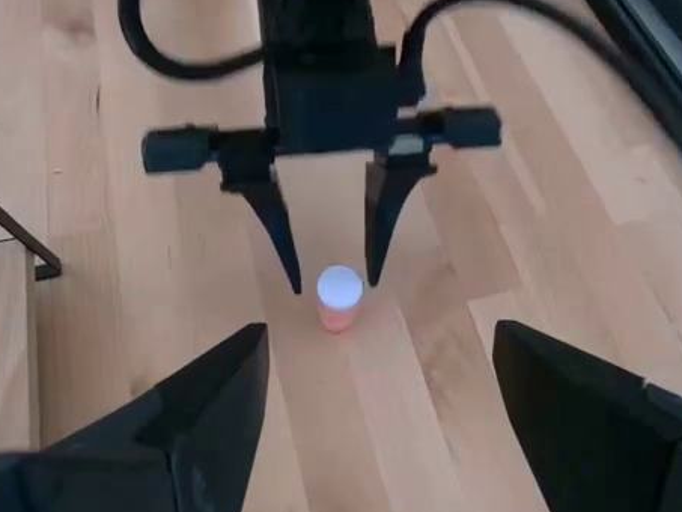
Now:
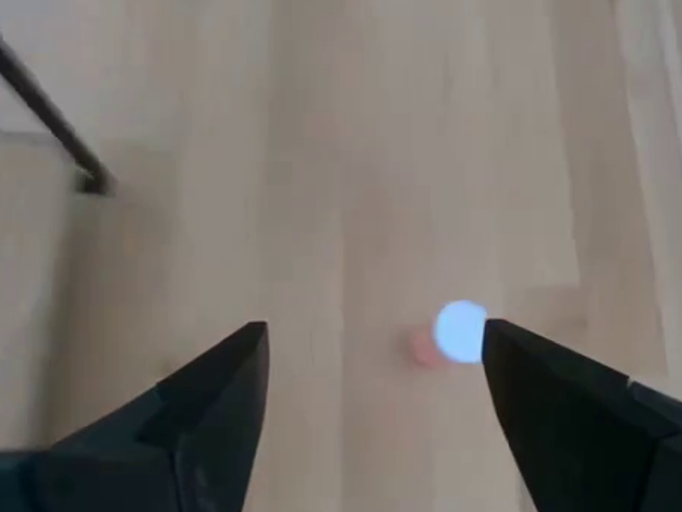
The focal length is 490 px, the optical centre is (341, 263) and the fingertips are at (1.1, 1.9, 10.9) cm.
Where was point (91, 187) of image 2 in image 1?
[47, 274]
